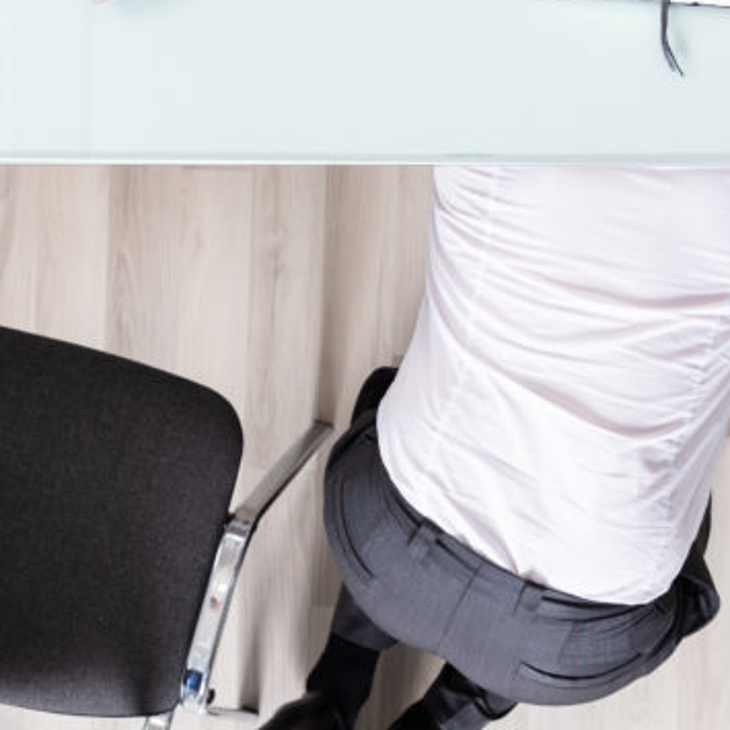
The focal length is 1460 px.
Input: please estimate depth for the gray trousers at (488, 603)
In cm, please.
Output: 146.8 centimetres
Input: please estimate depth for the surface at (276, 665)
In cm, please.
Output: 213.7 centimetres
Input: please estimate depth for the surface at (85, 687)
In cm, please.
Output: 161.8 centimetres
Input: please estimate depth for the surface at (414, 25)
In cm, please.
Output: 132.9 centimetres
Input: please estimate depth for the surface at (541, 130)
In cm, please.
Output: 130.7 centimetres
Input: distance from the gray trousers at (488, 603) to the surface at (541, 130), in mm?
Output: 483 millimetres
